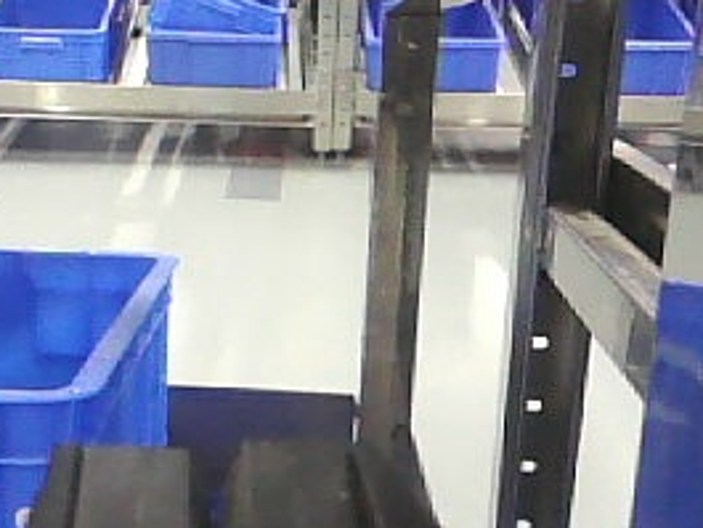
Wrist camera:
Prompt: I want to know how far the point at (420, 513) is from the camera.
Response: 0.106 m.

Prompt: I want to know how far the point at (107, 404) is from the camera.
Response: 0.600 m.

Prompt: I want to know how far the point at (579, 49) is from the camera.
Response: 0.844 m.

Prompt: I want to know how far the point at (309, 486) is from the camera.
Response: 0.109 m.

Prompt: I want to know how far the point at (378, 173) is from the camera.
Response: 0.983 m.

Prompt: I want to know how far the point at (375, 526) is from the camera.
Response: 0.103 m.

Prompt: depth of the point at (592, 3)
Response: Around 0.826 m.

